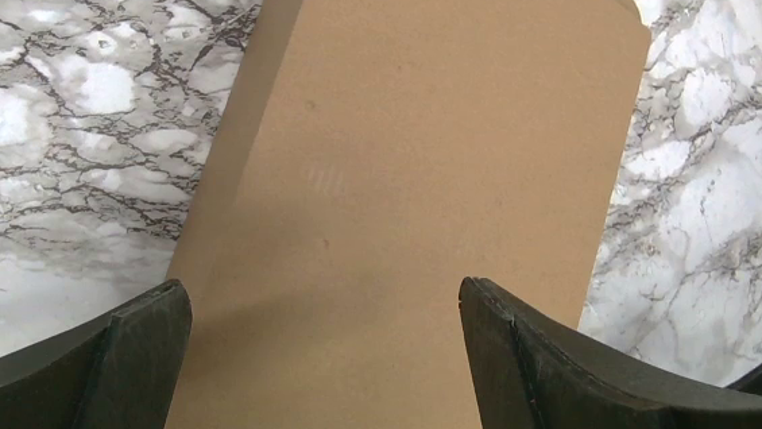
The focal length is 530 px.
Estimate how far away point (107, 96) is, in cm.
21.5
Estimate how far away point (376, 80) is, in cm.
20.0
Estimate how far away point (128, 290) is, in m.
0.222
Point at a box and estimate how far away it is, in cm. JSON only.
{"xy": [413, 163], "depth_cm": 20.9}
